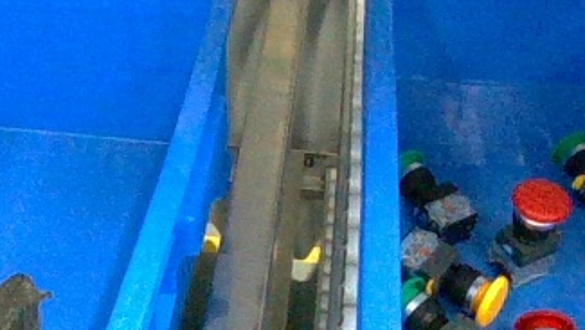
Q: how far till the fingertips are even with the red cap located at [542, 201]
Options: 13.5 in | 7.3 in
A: 13.5 in
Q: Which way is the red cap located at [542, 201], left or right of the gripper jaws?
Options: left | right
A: right
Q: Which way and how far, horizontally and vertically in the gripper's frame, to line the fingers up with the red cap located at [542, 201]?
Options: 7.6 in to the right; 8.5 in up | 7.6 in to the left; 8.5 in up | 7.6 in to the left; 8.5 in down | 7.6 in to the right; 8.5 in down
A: 7.6 in to the right; 8.5 in down
